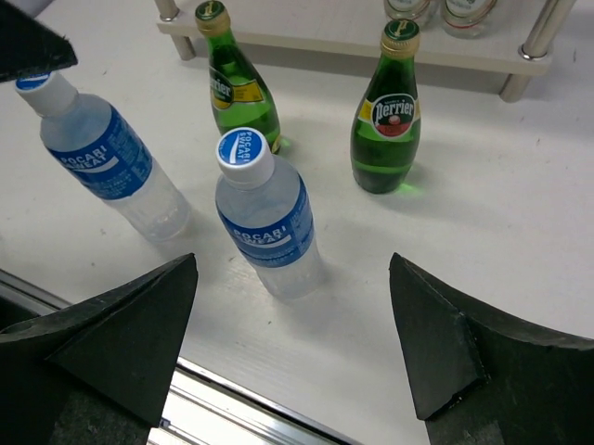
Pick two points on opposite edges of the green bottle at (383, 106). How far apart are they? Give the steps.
Physical span ~ 5.2 cm
Opposite edges: (358, 106), (419, 106)
Span in the image = 419 - 358 = 61 px
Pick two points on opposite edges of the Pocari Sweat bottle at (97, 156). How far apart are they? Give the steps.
Physical span ~ 6.0 cm
Opposite edges: (76, 178), (129, 125)
Span in the image = sqrt((129 - 76)**2 + (178 - 125)**2) = 75 px
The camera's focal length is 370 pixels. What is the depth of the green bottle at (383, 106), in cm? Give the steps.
Depth = focal length * physical span / span in the image = 370 * 5.2 / 61 = 31.5 cm
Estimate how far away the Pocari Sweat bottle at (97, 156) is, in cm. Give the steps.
Depth = focal length * physical span / span in the image = 370 * 6.0 / 75 = 29.6 cm
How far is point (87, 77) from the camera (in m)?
0.56
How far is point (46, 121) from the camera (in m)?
0.27
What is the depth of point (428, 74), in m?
0.49
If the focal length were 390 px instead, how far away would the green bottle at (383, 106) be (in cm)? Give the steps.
Depth = focal length * physical span / span in the image = 390 * 5.2 / 61 = 33.2 cm
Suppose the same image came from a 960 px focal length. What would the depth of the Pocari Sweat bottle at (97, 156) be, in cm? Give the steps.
Depth = focal length * physical span / span in the image = 960 * 6.0 / 75 = 76.8 cm
